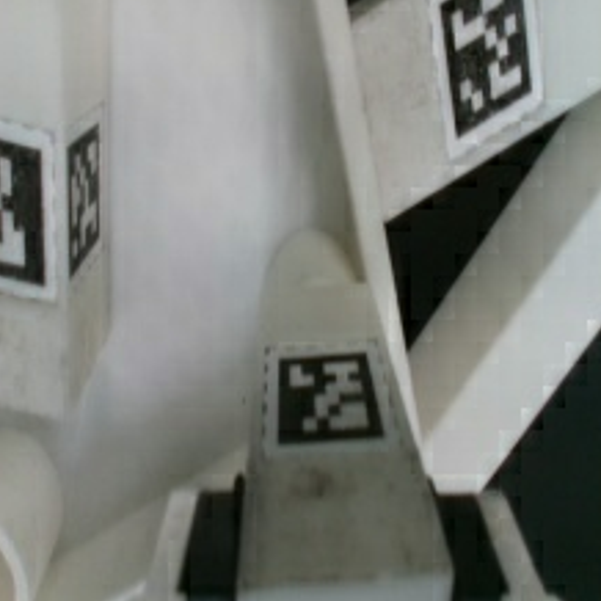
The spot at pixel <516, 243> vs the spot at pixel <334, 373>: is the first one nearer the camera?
no
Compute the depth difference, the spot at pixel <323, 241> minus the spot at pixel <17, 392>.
2.3 centimetres
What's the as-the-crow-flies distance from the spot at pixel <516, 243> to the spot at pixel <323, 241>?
6.1 centimetres
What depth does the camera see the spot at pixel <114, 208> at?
14.1 centimetres
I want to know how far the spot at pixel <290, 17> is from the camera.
13.0 centimetres
